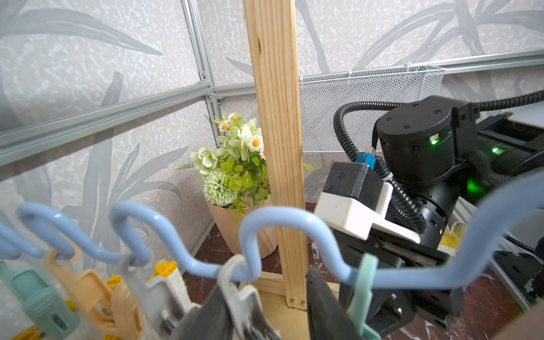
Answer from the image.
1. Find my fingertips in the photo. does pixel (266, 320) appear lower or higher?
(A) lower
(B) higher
(A) lower
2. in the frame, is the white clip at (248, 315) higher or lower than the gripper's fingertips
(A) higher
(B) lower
(B) lower
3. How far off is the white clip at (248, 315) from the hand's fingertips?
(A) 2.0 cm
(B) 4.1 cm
(A) 2.0 cm
